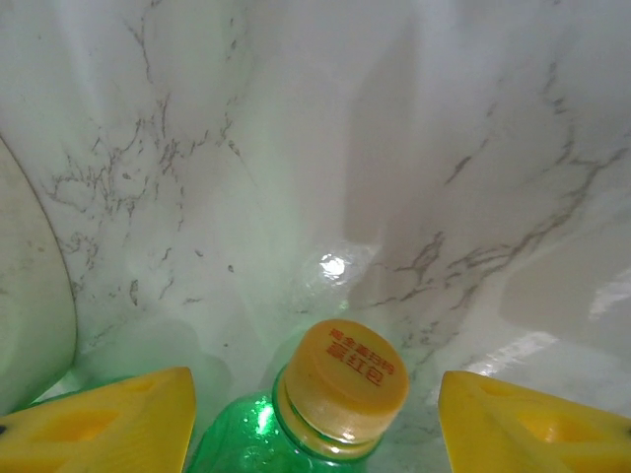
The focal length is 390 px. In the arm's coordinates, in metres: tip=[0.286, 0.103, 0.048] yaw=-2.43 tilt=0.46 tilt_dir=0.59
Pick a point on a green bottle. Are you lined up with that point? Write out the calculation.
Green bottle: pixel (329, 408)
Going straight down, the gripper lands at: (317, 389)
Offset right in the image ≈ 0.005 m
Offset up in the image ≈ 0.000 m
Image right, in the arm's axes = (cos(yaw), sin(yaw)) = (cos(-2.43), sin(-2.43)) = (-0.757, -0.653)
Image up, in the arm's axes = (-sin(yaw), cos(yaw)) = (0.653, -0.757)
Move = offset right × image right + offset up × image up = 0.005 × (-0.757, -0.653) + 0.000 × (0.653, -0.757) = (-0.004, -0.003) m
New position = tip + move = (0.286, 0.103) + (-0.004, -0.003) = (0.282, 0.100) m
Length of the move = √((-0.004)² + (-0.003)²) = 0.005 m
Lined up (within 0.02 m)? 0.005 < 0.02, so yes
